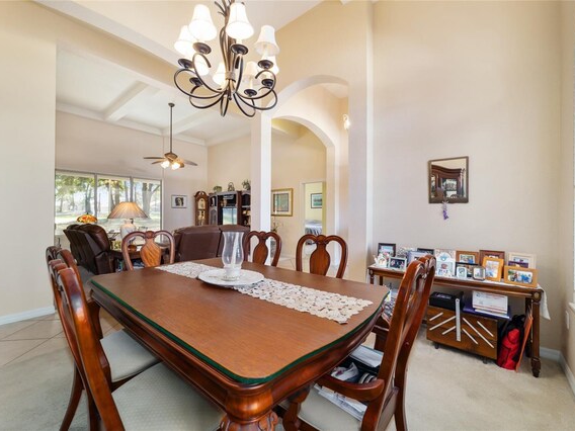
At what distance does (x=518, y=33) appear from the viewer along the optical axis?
2.17m

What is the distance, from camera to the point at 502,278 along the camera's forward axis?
6.88ft

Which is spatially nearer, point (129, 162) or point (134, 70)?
point (134, 70)

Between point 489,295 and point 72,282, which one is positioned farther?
point 489,295

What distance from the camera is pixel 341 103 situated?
5626 mm

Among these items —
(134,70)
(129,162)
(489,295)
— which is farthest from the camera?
(129,162)

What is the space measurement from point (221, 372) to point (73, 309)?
44cm

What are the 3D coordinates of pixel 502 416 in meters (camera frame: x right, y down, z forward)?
(1.30, 1.21, 1.50)

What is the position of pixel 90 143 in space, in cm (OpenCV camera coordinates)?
(-451, -167, 617)

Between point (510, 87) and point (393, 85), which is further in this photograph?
point (393, 85)

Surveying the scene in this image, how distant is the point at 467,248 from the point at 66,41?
5.07m

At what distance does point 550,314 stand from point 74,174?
809 cm

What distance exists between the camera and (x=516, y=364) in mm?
1932

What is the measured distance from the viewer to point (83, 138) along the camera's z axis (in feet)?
19.9

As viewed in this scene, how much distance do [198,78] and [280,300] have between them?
1765 millimetres

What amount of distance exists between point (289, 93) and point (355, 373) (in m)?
3.52

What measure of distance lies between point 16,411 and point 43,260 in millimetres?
2093

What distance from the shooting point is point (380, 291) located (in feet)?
4.78

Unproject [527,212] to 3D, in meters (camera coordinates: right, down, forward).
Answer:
(2.08, -0.02, 2.15)

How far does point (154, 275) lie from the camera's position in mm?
1808

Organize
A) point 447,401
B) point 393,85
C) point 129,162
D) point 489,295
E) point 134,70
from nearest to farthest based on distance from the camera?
point 447,401
point 489,295
point 393,85
point 134,70
point 129,162

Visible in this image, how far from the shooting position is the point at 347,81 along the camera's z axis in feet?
9.92

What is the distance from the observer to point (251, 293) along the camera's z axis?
1379mm
